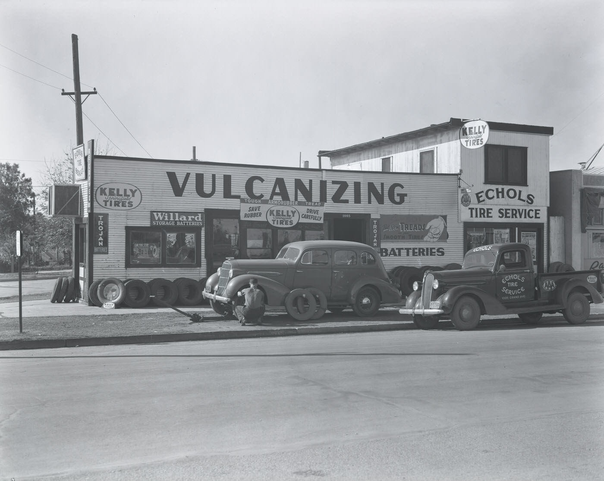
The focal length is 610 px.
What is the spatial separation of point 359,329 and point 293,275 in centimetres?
249

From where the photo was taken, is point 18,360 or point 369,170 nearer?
point 18,360

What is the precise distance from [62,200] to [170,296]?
15.8 feet

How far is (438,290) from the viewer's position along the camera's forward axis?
14.3m

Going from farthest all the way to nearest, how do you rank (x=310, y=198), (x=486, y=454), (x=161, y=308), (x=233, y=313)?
1. (x=310, y=198)
2. (x=161, y=308)
3. (x=233, y=313)
4. (x=486, y=454)

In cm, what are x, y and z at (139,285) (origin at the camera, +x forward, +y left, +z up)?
(1878, 503, -139)

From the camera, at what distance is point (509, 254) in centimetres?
1492

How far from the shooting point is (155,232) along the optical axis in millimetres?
20141

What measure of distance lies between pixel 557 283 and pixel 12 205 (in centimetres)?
6400

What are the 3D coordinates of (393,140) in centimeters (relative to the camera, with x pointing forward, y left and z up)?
(2778, -417, 456)

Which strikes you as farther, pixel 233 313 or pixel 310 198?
pixel 310 198

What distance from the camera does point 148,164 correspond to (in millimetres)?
20062

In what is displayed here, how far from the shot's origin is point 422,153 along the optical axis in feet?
86.8

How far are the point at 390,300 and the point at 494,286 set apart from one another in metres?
3.16

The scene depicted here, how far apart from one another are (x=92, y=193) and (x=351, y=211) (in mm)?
9245

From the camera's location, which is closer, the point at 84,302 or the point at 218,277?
the point at 218,277

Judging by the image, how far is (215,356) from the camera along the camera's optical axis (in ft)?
34.0

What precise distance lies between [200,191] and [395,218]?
24.9 feet

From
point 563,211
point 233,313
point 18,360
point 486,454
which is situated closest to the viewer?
point 486,454

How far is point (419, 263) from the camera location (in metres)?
23.5

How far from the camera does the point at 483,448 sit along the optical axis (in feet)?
17.7

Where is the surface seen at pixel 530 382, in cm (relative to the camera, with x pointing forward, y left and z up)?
(805, -303, -188)

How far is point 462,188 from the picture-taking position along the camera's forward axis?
24.2 m
